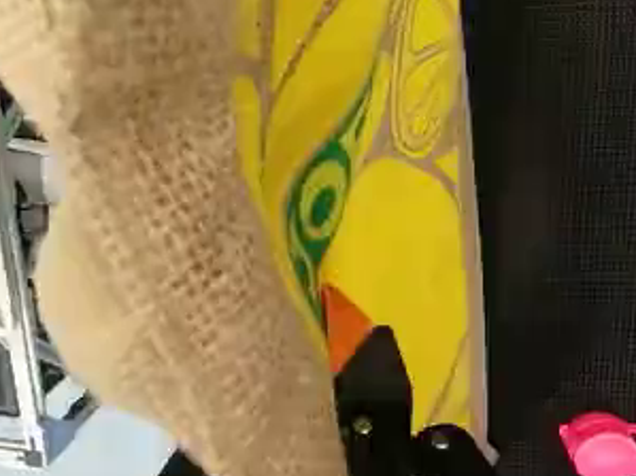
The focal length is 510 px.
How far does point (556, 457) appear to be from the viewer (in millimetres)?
430

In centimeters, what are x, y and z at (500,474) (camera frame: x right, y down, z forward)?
(16.0, 20.6, 44.3)

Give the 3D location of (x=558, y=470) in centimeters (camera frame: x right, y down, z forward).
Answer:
(20.6, 19.9, 43.3)

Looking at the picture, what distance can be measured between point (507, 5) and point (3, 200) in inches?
20.53

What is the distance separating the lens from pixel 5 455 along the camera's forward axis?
0.643 metres

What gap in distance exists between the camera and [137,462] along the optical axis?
1.253 meters

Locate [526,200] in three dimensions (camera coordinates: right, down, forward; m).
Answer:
(0.158, -0.028, 0.378)

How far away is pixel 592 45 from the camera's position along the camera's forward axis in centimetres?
34.3

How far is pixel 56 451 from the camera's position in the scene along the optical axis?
655 mm

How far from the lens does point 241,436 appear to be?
8.2 centimetres

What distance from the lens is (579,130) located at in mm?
359

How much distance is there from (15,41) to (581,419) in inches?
18.33

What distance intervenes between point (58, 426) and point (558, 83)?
2.269 feet

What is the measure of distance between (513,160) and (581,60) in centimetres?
8.2

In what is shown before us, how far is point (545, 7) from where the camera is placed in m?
0.341

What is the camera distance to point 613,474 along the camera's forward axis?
39.7cm
